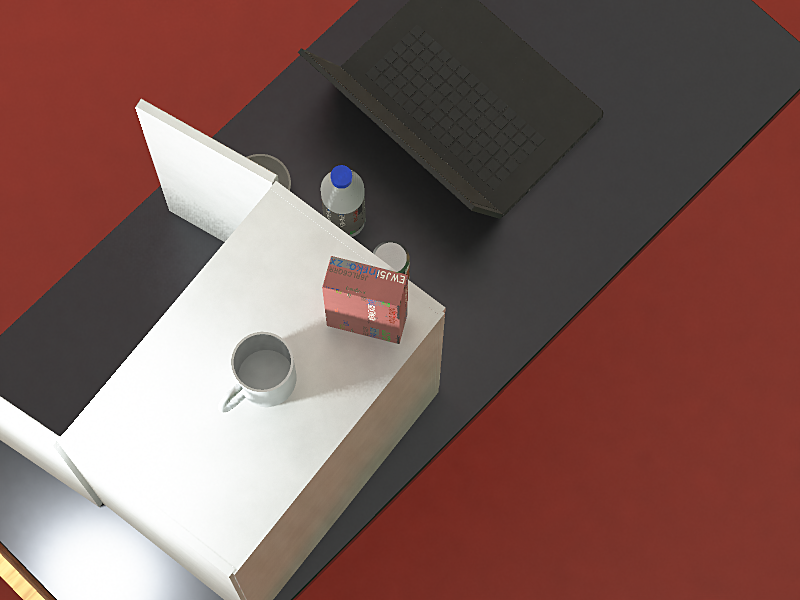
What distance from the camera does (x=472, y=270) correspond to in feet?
10.129

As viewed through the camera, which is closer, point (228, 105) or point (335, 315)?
point (335, 315)

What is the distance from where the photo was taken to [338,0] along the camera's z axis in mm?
4213

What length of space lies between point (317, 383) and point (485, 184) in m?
0.618

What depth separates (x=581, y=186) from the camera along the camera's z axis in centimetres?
312.3

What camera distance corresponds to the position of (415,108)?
10.309 ft

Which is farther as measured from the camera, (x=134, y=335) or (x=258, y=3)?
(x=258, y=3)

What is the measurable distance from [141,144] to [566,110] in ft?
4.068

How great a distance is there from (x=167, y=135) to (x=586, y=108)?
0.708 m

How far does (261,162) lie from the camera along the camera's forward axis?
311.0cm

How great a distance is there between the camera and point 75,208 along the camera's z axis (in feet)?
13.429

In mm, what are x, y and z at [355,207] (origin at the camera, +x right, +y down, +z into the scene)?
(-63, -130, 2982)

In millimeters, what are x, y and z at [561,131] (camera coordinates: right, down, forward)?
(239, -249, 3134)

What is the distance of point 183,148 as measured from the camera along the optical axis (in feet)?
9.037

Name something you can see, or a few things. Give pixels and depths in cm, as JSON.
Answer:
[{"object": "laptop", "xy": [465, 100], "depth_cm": 314.6}, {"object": "box", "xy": [365, 299], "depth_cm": 246.0}]

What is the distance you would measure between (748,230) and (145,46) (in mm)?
1235

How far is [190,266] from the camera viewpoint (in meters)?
3.089

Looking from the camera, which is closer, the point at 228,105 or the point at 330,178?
the point at 330,178
